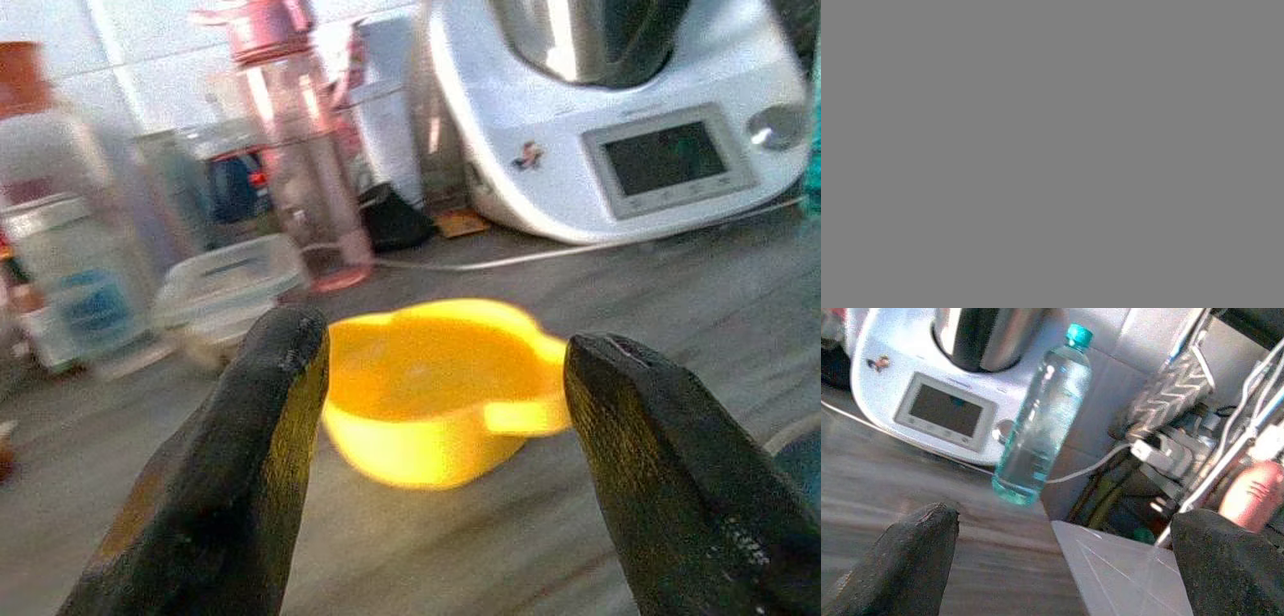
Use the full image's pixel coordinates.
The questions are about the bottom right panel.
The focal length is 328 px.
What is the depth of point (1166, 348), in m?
0.747
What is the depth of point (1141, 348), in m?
0.739
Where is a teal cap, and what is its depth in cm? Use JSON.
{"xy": [1079, 335], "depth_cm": 37.1}
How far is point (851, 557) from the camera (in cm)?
23.9
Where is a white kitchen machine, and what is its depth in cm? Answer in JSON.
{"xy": [926, 398], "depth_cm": 44.9}
